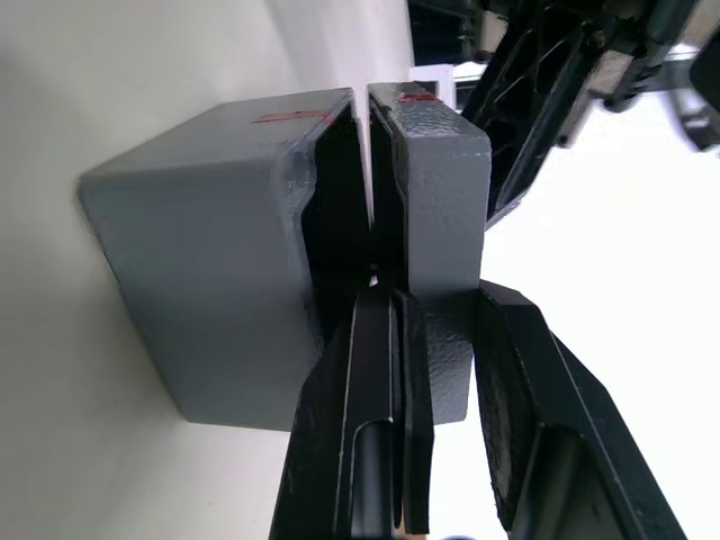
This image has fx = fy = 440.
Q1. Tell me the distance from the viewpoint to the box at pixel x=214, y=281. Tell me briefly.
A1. Estimated at 8.8 cm.

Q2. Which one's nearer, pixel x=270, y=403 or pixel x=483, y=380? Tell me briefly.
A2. I'd say pixel x=483, y=380.

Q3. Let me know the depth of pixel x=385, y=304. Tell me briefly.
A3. Roughly 8.2 cm from the viewpoint.

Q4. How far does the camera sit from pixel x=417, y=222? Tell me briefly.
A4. Looks like 8.1 cm.

